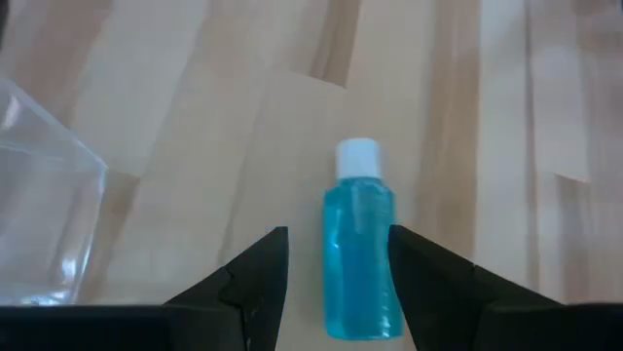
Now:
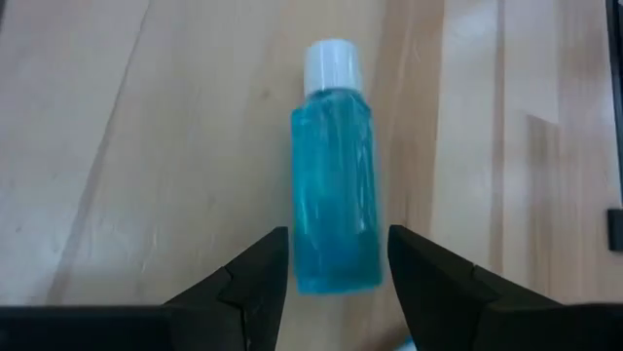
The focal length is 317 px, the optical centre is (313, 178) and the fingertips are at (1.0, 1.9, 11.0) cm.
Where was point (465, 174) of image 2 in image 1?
[503, 226]
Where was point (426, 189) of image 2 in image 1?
[470, 240]
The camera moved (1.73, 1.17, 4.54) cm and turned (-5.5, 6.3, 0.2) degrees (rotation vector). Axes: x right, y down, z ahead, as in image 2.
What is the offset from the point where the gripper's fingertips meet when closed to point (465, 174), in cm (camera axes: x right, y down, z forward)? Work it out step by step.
Match in image 1: (503, 226)
Lens distortion: small
Without the rotation = (503, 226) rotated by (5.5, -6.3, -0.2) degrees = (457, 193)
Parallax in y = 193 - 174 = 19 px
Pixels from centre = 193 - 178 = 15 px
Depth = (focal length * move down - pixels from centre * move ahead) / parallax = (317 * 1.17 - 15 * 4.54) / 19 = (370.89 - 68.1) / 19 = 302.79 / 19 = 15.9 cm
Right of the camera = (x - centre x) * depth / focal length = (465 - 313) * 15.9 / 317 = 7.6 cm
Down from the camera = (y - centre y) * depth / focal length = (174 - 178) * 15.9 / 317 = -0.2 cm
Offset = (right, down, depth) - fingertips = (7.6, -0.2, 15.9) - (1.0, 1.9, 11.0) = (6.6, -2.1, 4.9) cm
Would the fingertips close on that exact spot? no
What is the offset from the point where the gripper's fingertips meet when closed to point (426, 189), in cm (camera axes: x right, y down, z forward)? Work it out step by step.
Match in image 1: (470, 240)
Lens distortion: small
Without the rotation = (470, 240) rotated by (5.5, -6.3, -0.2) degrees = (427, 206)
Parallax in y = 206 - 189 = 17 px
Pixels from centre = 206 - 178 = 28 px
Depth = (focal length * move down - pixels from centre * move ahead) / parallax = (317 * 1.17 - 28 * 4.54) / 17 = (370.89 - 127.12) / 17 = 243.77 / 17 = 14.3 cm
Right of the camera = (x - centre x) * depth / focal length = (426 - 313) * 14.3 / 317 = 5.1 cm
Down from the camera = (y - centre y) * depth / focal length = (189 - 178) * 14.3 / 317 = 0.5 cm
Offset = (right, down, depth) - fingertips = (5.1, 0.5, 14.3) - (1.0, 1.9, 11.0) = (4.1, -1.4, 3.3) cm
Would the fingertips close on that exact spot? no
